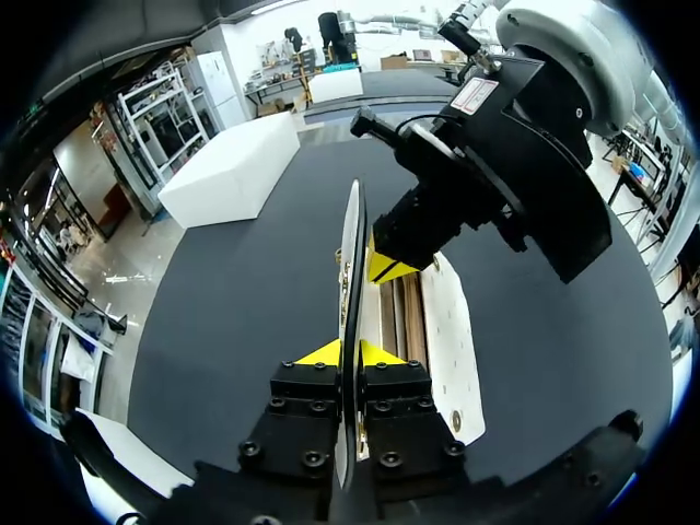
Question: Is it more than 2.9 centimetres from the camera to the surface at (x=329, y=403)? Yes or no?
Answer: yes

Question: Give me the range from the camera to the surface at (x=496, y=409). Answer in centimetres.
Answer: 20.6

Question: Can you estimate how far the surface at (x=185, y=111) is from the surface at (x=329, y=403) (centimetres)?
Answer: 444.9

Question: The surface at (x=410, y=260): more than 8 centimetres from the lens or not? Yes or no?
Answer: yes

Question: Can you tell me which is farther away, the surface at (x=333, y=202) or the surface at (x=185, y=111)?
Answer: surface at (x=185, y=111)

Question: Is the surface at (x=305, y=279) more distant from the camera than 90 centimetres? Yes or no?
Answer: no

